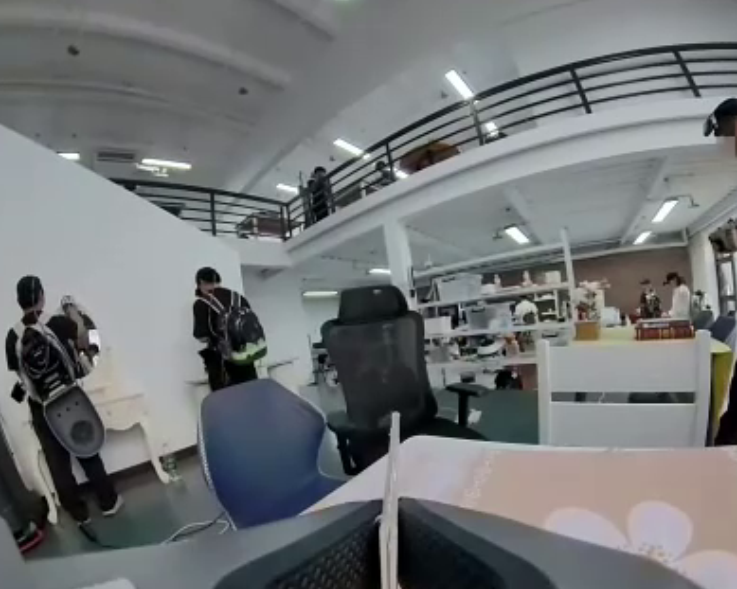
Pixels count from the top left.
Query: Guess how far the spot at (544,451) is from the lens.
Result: Around 29.7 centimeters.
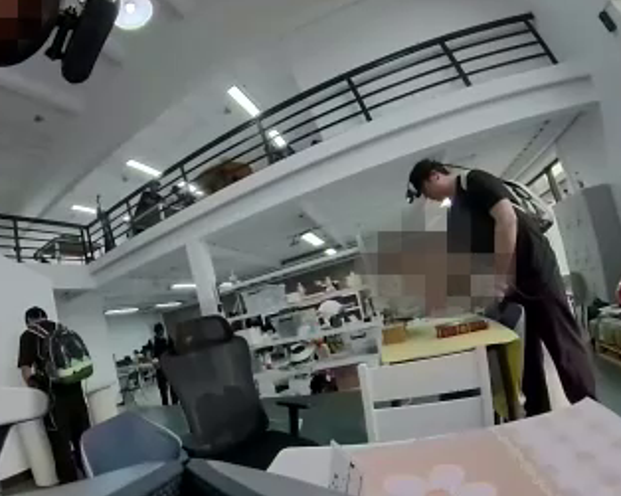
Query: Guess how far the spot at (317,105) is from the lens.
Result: Around 391.6 centimeters.
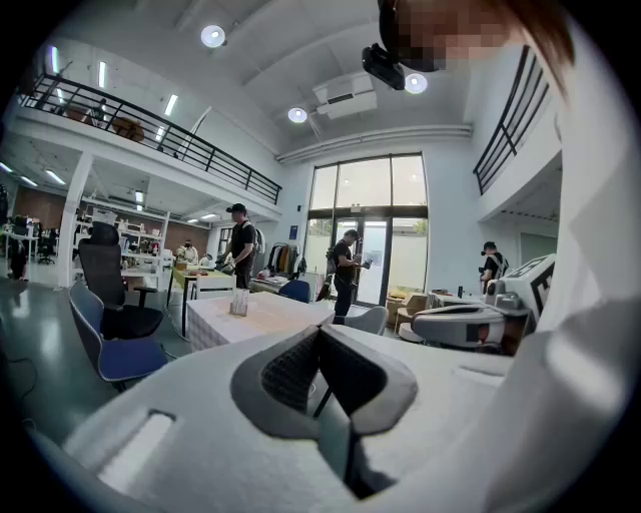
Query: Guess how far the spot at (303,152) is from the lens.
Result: Around 460.3 centimeters.
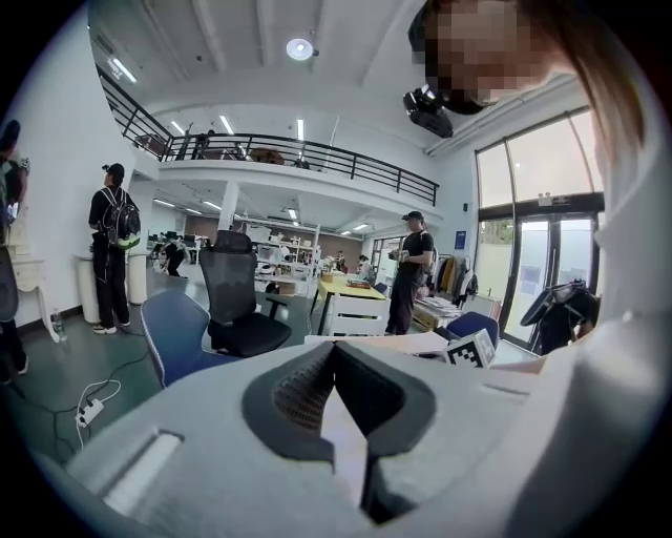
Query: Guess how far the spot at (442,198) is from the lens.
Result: Around 382.0 centimeters.
